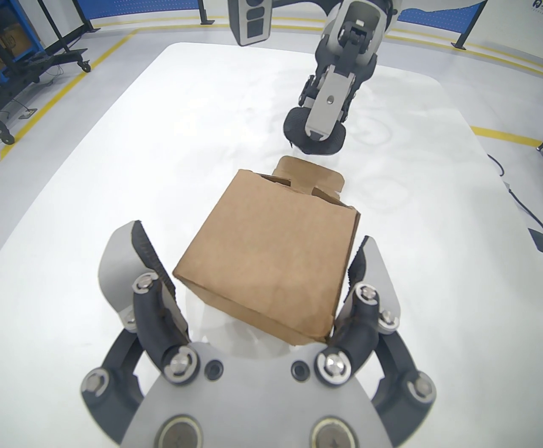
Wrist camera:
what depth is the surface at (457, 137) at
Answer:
Approximately 307 millimeters
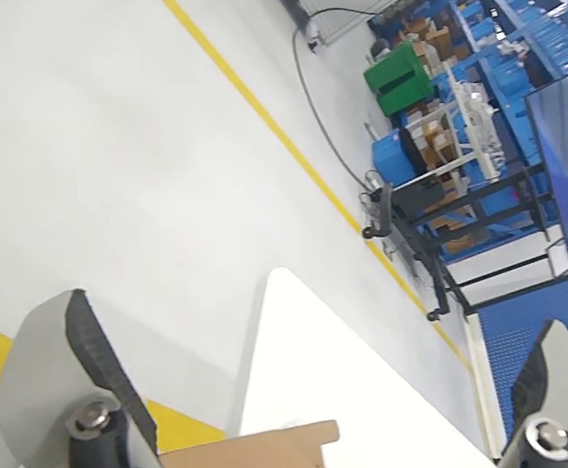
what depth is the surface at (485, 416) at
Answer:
Approximately 3303 millimeters
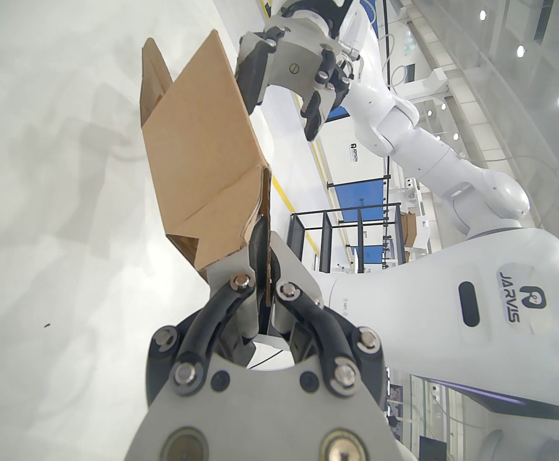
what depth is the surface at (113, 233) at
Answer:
Approximately 225 millimeters
